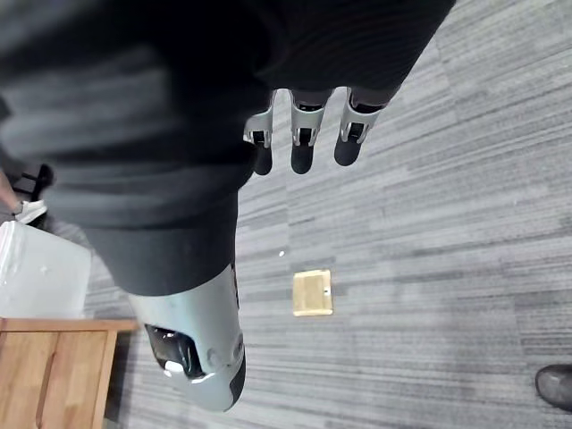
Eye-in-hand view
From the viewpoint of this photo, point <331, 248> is 75.7 centimetres away.
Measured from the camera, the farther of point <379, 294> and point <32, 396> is point <32, 396>.
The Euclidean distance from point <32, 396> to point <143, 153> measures 120.8 centimetres.
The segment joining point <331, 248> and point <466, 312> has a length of 33.7 centimetres.
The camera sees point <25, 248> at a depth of 133.8 centimetres.
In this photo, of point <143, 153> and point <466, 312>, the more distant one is point <466, 312>.
